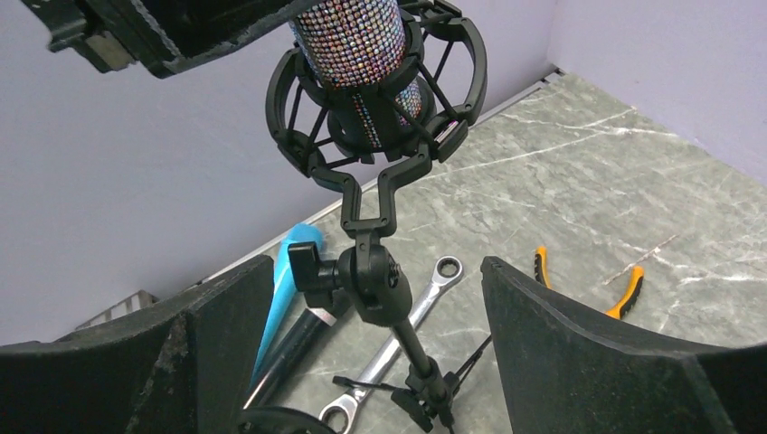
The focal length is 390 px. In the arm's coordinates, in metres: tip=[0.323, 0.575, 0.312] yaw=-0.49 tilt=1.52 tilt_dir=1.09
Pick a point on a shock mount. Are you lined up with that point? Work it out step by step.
Shock mount: pixel (358, 271)
Where the gripper would land if lowered straight down: (375, 264)
Offset right in the image ≈ -0.001 m
Offset up in the image ≈ -0.012 m
Image right, in the arm's axes = (cos(yaw), sin(yaw)) = (cos(-0.49), sin(-0.49)) = (0.882, -0.471)
Image up, in the arm's axes = (-sin(yaw), cos(yaw)) = (0.471, 0.882)
Move = offset right · image right + offset up · image up = -0.001 · (0.882, -0.471) + (-0.012) · (0.471, 0.882) = (-0.007, -0.010) m
Goal = tip + move = (0.323, 0.575) + (-0.007, -0.010) = (0.316, 0.565) m
Length of the move = √((-0.007)² + (-0.010)²) = 0.012 m
Lined up (within 0.02 m)? 0.012 < 0.02, so yes
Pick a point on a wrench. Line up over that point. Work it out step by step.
Wrench: pixel (345, 407)
Where the gripper would land if lowered straight down: (375, 264)
Offset right in the image ≈ -0.105 m
Offset up in the image ≈ 0.008 m (measured parallel to the ground, though from here the point appears below the landing spot)
Image right, in the arm's axes = (cos(yaw), sin(yaw)) = (cos(-0.49), sin(-0.49)) = (0.882, -0.471)
Image up, in the arm's axes = (-sin(yaw), cos(yaw)) = (0.471, 0.882)
Move = offset right · image right + offset up · image up = -0.105 · (0.882, -0.471) + 0.008 · (0.471, 0.882) = (-0.089, 0.057) m
Goal = tip + move = (0.323, 0.575) + (-0.089, 0.057) = (0.234, 0.632) m
Length of the move = √((-0.089)² + 0.057²) = 0.106 m
Lined up before moving (within 0.02 m)? 0.106 ≥ 0.02, so no
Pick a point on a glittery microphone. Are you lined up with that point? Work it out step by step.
Glittery microphone: pixel (347, 31)
Where the gripper would land if lowered straight down: (375, 264)
Offset right in the image ≈ 0.006 m (measured parallel to the ground, though from here the point appears left of the landing spot)
Offset up in the image ≈ 0.048 m
Image right, in the arm's axes = (cos(yaw), sin(yaw)) = (cos(-0.49), sin(-0.49)) = (0.882, -0.471)
Image up, in the arm's axes = (-sin(yaw), cos(yaw)) = (0.471, 0.882)
Move = offset right · image right + offset up · image up = 0.006 · (0.882, -0.471) + 0.048 · (0.471, 0.882) = (0.028, 0.040) m
Goal = tip + move = (0.323, 0.575) + (0.028, 0.040) = (0.351, 0.615) m
Length of the move = √(0.028² + 0.040²) = 0.049 m
Lined up (within 0.02 m)? 0.049 ≥ 0.02, so no
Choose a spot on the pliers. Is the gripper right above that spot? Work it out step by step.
Pliers: pixel (624, 305)
Where the gripper would land if lowered straight down: (375, 264)
Offset right in the image ≈ 0.180 m
Offset up in the image ≈ 0.086 m (measured parallel to the ground, though from here the point appears below the landing spot)
Image right, in the arm's axes = (cos(yaw), sin(yaw)) = (cos(-0.49), sin(-0.49)) = (0.882, -0.471)
Image up, in the arm's axes = (-sin(yaw), cos(yaw)) = (0.471, 0.882)
Move = offset right · image right + offset up · image up = 0.180 · (0.882, -0.471) + 0.086 · (0.471, 0.882) = (0.199, -0.009) m
Goal = tip + move = (0.323, 0.575) + (0.199, -0.009) = (0.522, 0.566) m
Length of the move = √(0.199² + (-0.009)²) = 0.199 m
Lined up (within 0.02 m)? 0.199 ≥ 0.02, so no
